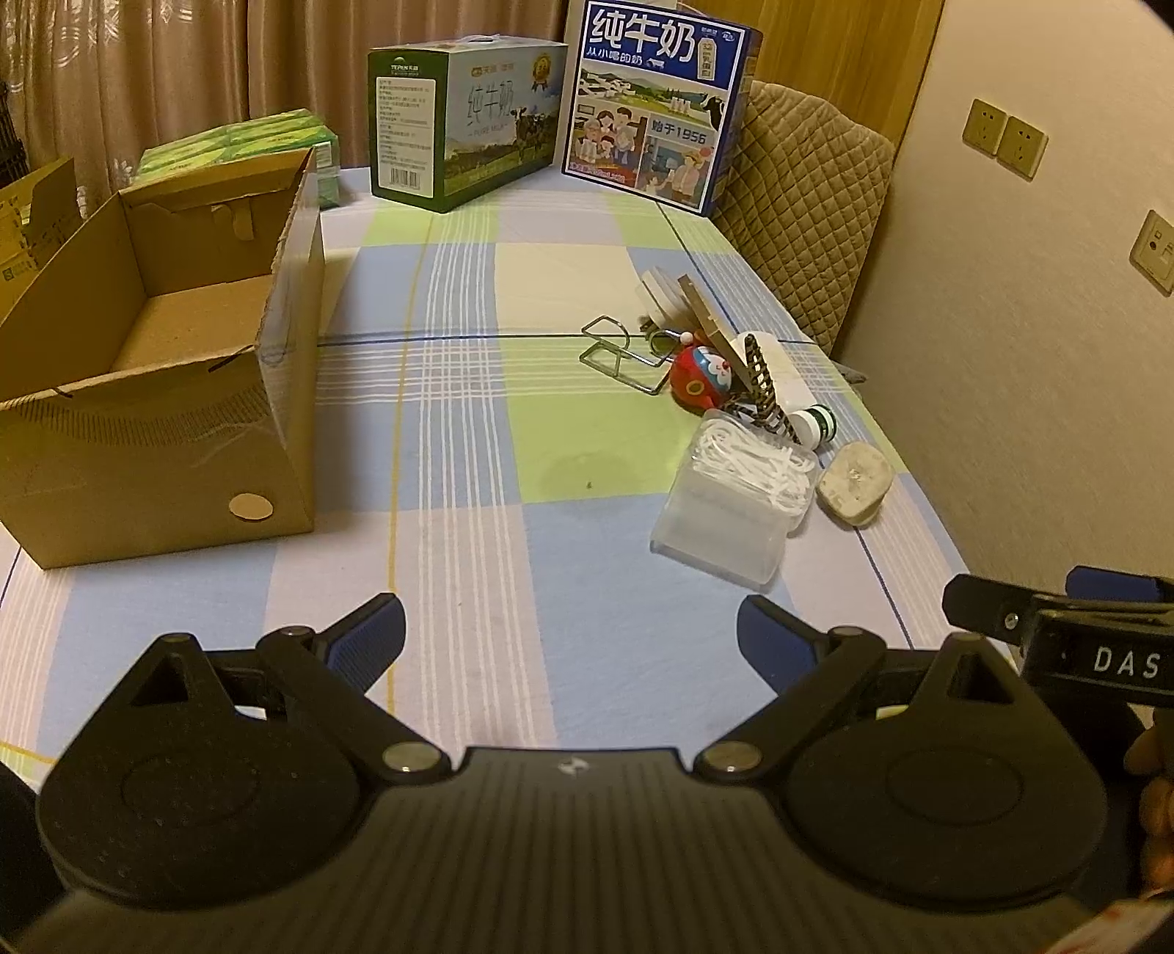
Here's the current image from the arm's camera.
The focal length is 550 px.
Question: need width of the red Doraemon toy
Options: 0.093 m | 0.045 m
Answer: 0.045 m

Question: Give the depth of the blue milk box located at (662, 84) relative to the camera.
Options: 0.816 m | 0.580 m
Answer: 0.580 m

